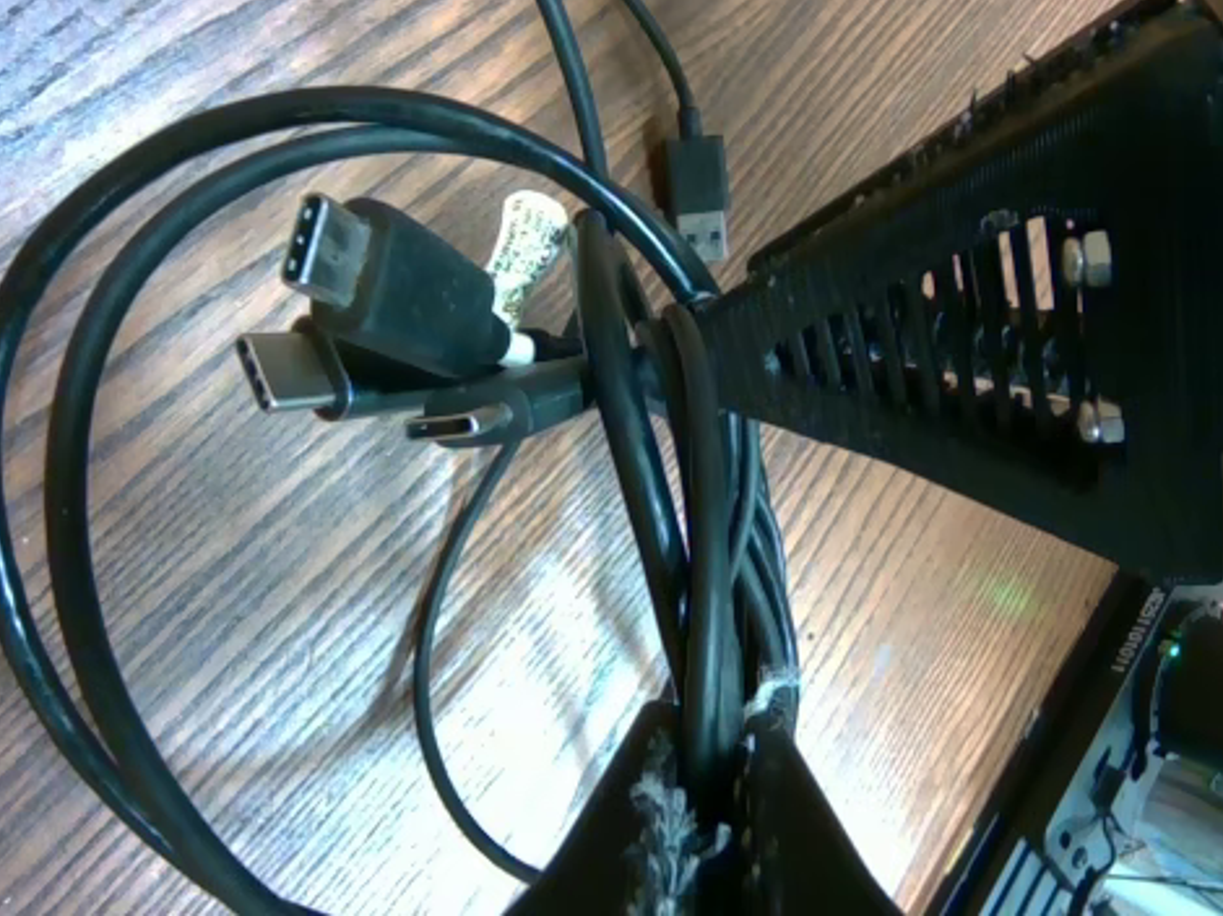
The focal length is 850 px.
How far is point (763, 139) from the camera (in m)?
0.229
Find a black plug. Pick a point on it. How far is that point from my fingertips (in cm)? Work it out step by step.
Where the fingertips would meet: pixel (717, 749), depth ≈ 9.5 cm
Black plug: pixel (396, 290), depth ≈ 11.6 cm
Ahead = object depth − fingertip depth = 11.6 − 9.5 = 2.1 cm
Right of the fingertips ≈ -4.4 cm
Down from the fingertips ≈ -5.6 cm
Straight-line distance = √(ahead² + right² + down²) = √(2.1² + (-4.4)² + (-5.6)²) = 7.4 cm
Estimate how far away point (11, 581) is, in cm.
13.8
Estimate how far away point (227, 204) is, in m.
0.144
